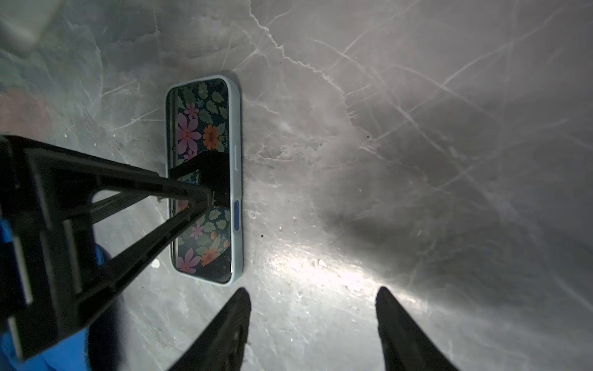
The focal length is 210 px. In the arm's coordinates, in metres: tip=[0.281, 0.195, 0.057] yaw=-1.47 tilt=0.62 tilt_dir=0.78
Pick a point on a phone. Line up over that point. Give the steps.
Phone: pixel (202, 102)
Going straight down, the gripper lands at: (336, 260)
Gap right in the image ≈ -0.107 m
Gap up in the image ≈ 0.110 m
Image right, in the arm's axes = (cos(yaw), sin(yaw)) = (cos(-1.47), sin(-1.47)) = (0.101, -0.995)
Image up, in the arm's axes = (-sin(yaw), cos(yaw)) = (0.995, 0.101)
Move = gap right × image right + gap up × image up = -0.107 × (0.101, -0.995) + 0.110 × (0.995, 0.101) = (0.099, 0.118) m
Target = tip + move = (0.281, 0.195) + (0.099, 0.118) = (0.380, 0.313) m
Distance to move = √(0.099² + 0.118²) = 0.154 m
Already lined up (within 0.02 m)? 0.154 ≥ 0.02, so no
